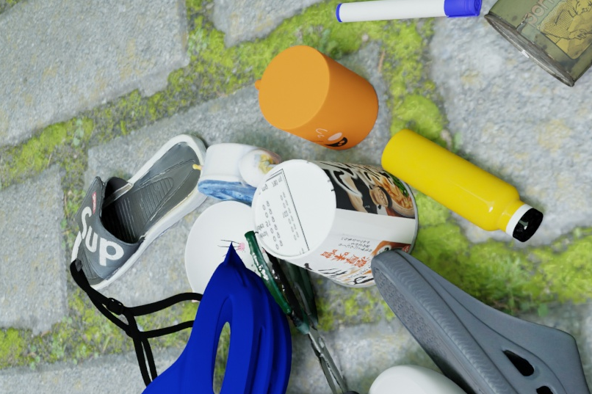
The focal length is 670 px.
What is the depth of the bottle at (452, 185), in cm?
58.4
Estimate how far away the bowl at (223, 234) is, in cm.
72.2
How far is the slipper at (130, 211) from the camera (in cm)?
83.3
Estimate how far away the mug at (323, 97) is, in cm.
65.8
